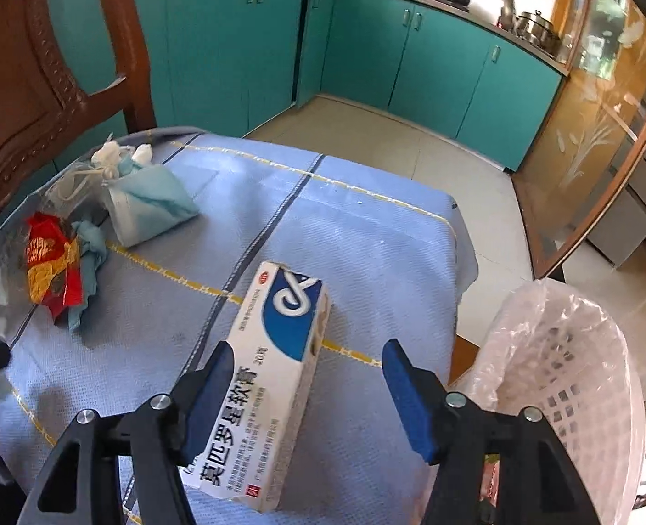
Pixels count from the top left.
| sensor-to-point column 109, row 227 distance | 20.5 cm |
| nearest pick (point column 349, row 86, point column 209, row 287) | point column 209, row 287 |
| greater camera distance (point column 406, row 348, point column 217, row 177) | point column 217, row 177 |
| point column 217, row 177 to point column 445, row 440 straight line | 27.5 cm |
| point column 154, row 257 distance from lens | 19.2 cm |
| point column 445, row 440 depth (from camera) | 6.0 cm |
